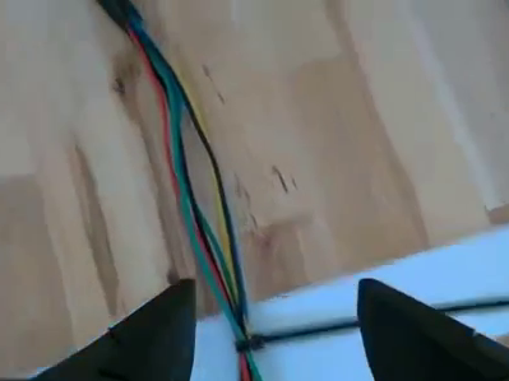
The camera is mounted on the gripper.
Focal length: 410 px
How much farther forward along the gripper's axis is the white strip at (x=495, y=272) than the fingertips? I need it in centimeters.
8.9 cm
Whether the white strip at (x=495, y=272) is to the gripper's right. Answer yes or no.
yes
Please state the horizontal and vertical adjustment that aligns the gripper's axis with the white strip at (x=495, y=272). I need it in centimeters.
right 11.3 cm, down 3.8 cm
